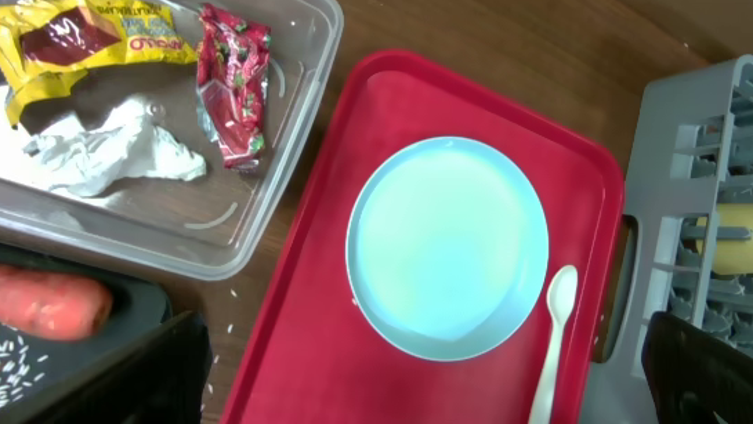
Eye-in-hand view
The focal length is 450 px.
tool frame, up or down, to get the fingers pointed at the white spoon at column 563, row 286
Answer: down
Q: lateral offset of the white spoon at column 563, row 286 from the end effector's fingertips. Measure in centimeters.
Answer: right 12.6 cm
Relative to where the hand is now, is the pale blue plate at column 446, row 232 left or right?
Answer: right
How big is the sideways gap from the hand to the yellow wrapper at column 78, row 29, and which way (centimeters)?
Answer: left 21.3 cm
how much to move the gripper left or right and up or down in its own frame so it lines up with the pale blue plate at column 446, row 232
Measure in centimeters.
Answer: right 1.5 cm and down 14.5 cm
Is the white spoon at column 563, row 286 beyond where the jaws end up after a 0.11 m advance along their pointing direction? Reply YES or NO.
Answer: YES
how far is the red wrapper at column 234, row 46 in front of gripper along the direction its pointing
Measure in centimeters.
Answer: approximately 26.6 cm
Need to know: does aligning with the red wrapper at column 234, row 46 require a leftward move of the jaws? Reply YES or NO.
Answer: YES
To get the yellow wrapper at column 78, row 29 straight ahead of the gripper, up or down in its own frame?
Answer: up
